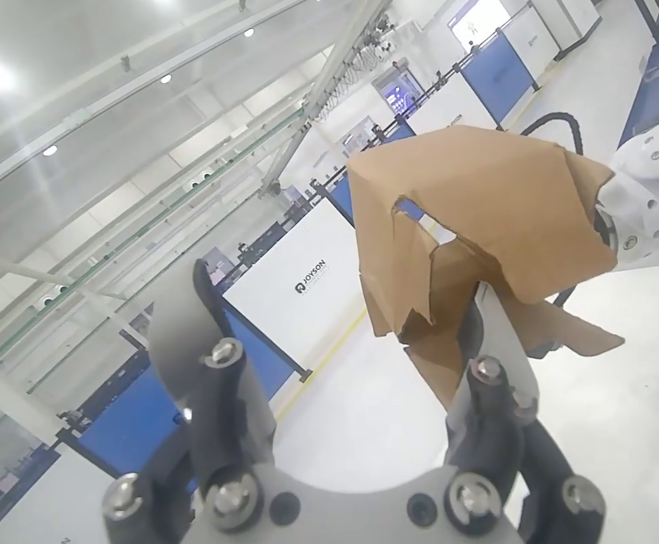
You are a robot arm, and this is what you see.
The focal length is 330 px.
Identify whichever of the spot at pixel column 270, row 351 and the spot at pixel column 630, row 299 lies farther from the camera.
The spot at pixel column 270, row 351.
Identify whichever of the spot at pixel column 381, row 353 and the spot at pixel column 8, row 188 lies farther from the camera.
The spot at pixel column 8, row 188.
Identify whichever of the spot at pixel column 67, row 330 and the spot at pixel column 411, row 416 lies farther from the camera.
The spot at pixel column 67, row 330.
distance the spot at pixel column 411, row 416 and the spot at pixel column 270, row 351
1.71 m.
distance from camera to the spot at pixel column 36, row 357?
4.30 m.
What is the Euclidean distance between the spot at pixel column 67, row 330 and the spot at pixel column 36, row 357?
0.48 m.
